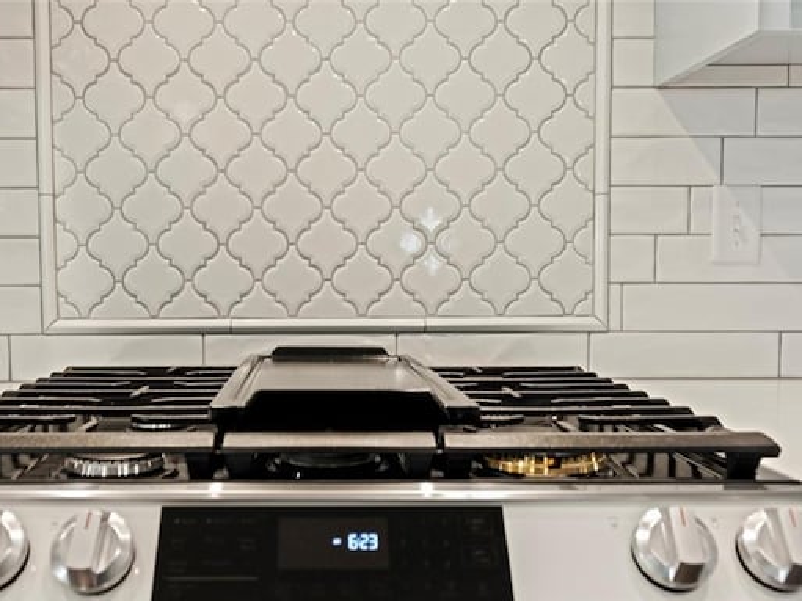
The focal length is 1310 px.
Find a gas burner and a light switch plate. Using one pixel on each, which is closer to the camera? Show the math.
Gas burner: pixel (328, 465), depth ≈ 119.6 cm
Light switch plate: pixel (736, 225), depth ≈ 180.8 cm
Depths: 119.6 < 180.8
Closer to the camera: gas burner
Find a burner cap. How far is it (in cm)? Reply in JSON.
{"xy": [546, 465], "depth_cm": 119.7}
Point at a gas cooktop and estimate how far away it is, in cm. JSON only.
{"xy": [324, 424], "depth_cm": 122.8}
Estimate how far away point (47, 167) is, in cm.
178.4
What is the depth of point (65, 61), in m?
1.777
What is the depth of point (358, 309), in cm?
180.7
